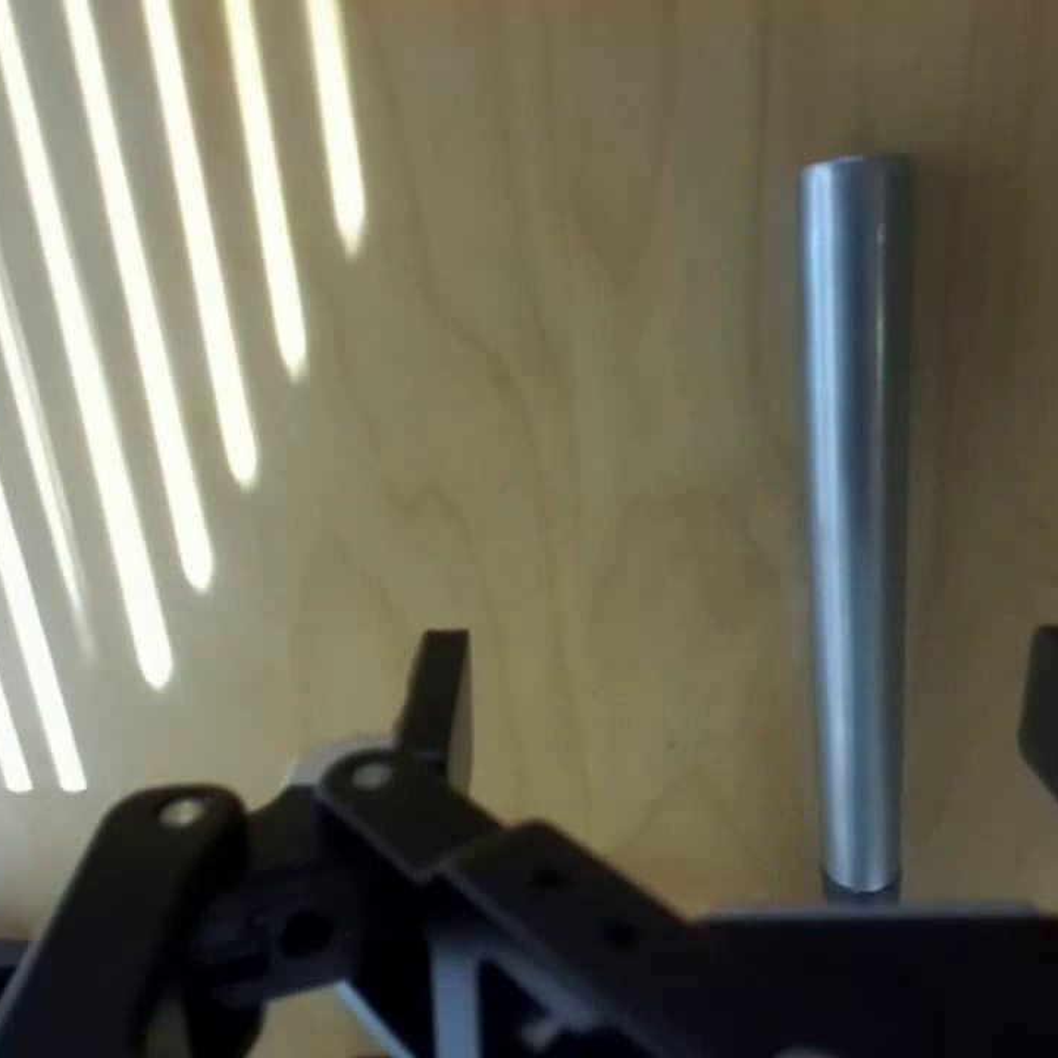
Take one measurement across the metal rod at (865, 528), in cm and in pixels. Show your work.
Real span: about 2.0 cm
Edges: (807, 528), (905, 528)
Span in the image = 905 - 807 = 98 px
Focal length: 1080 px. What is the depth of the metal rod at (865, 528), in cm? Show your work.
Distance = focal length * real span / span in the image = 1080 * 2.0 / 98 = 22.0 cm
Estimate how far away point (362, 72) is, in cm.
22.6
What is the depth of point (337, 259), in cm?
24.1
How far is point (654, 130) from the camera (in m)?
0.219
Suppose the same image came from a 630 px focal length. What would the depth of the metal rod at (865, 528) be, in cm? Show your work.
Distance = focal length * real span / span in the image = 630 * 2.0 / 98 = 12.9 cm
